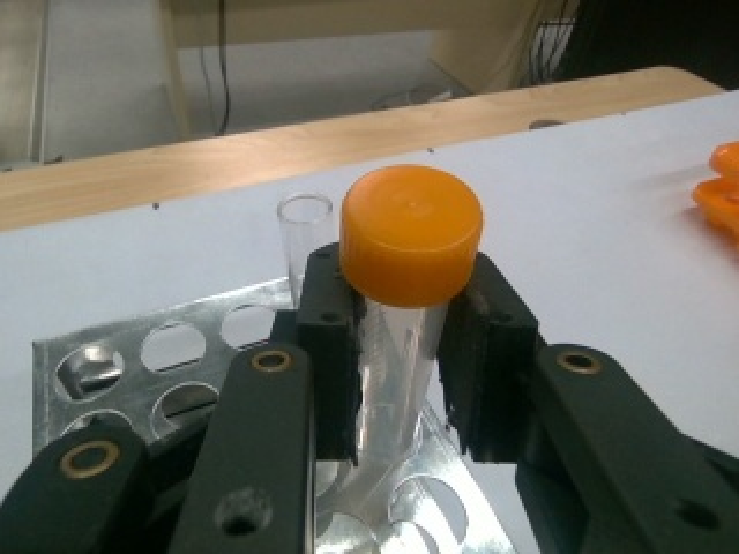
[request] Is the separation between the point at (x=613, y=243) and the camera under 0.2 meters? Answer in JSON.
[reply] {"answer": false}
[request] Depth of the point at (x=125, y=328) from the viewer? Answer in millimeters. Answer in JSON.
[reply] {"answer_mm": 234}
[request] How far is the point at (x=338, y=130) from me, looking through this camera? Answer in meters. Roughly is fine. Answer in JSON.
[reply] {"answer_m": 0.43}
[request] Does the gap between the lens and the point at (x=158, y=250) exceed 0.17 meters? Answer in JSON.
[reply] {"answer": true}
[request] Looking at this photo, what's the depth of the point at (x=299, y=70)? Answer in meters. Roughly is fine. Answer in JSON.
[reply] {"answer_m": 2.03}
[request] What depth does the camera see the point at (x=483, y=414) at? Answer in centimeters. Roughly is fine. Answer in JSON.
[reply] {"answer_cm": 8}
